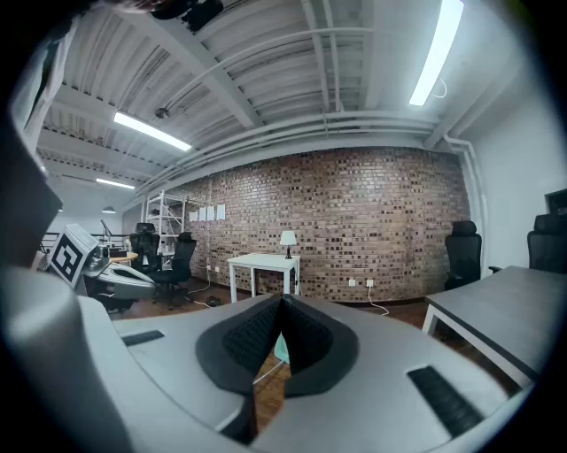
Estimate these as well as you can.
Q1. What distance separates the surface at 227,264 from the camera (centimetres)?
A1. 223.5

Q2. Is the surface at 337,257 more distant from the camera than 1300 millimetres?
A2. yes

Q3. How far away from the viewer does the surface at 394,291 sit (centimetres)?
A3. 137.3

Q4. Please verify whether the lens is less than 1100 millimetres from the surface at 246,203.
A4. no

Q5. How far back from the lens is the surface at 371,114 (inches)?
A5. 44.6

